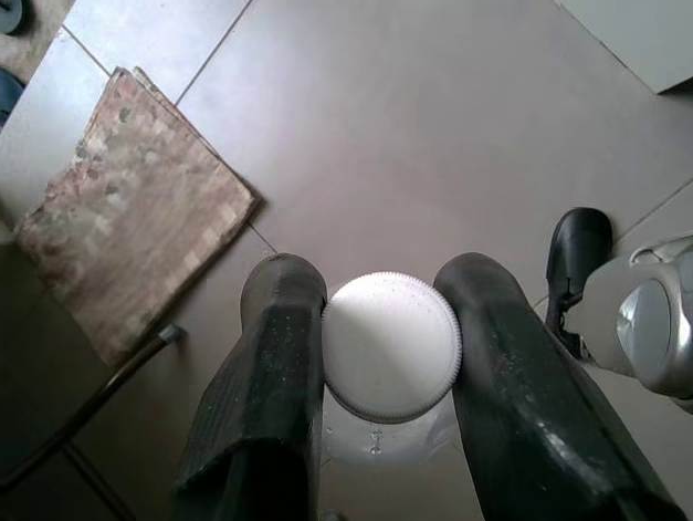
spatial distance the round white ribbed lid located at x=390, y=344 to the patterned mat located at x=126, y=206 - 30.6 inches
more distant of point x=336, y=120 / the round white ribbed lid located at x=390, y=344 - point x=336, y=120
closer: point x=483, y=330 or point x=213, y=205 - point x=483, y=330
